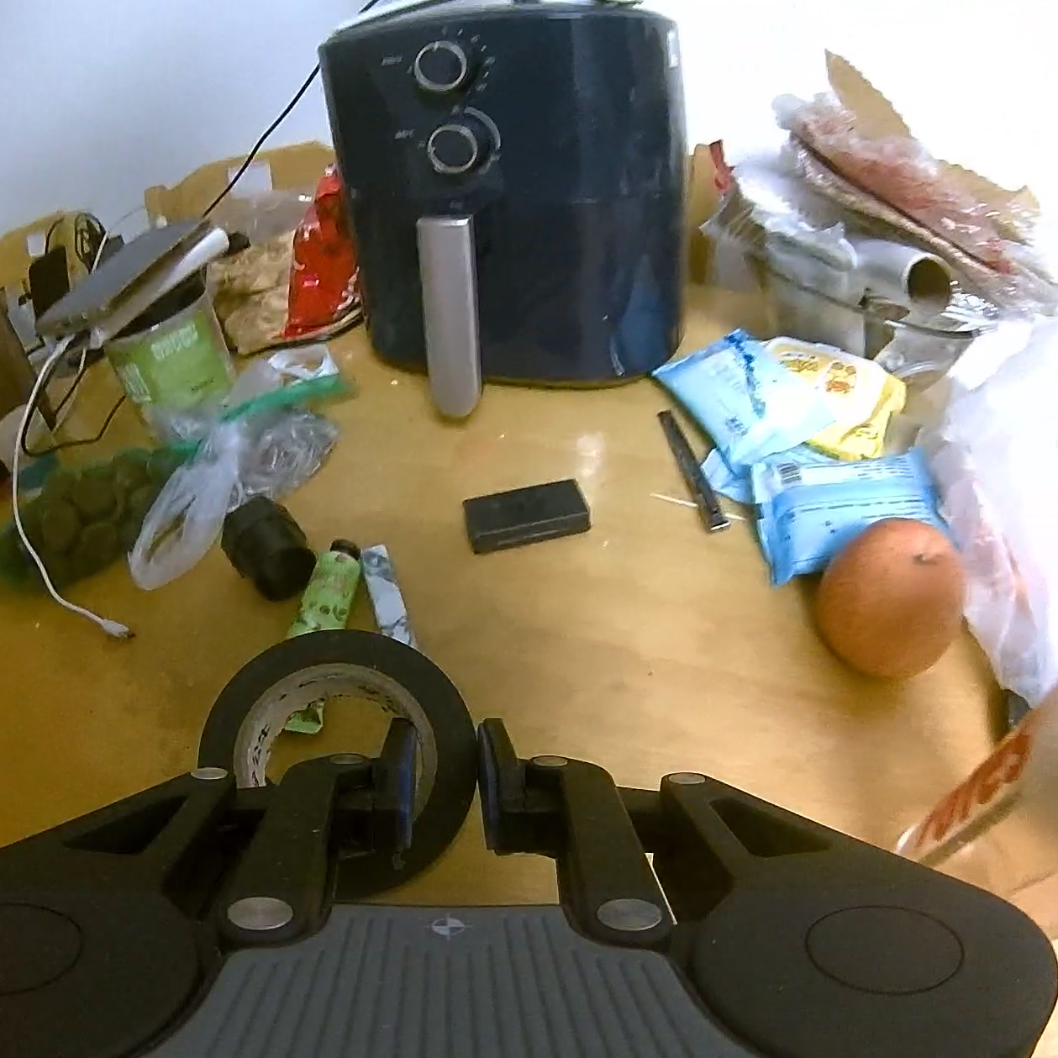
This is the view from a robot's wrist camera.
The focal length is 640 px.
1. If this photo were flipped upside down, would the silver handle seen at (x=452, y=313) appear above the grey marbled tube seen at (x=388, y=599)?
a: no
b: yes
a
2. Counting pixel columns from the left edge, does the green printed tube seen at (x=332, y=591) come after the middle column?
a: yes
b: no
b
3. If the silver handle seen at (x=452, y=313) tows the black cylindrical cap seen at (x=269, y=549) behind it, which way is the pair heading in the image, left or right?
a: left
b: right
b
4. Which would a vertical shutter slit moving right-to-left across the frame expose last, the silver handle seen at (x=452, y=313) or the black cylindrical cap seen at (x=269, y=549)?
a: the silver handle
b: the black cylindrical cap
b
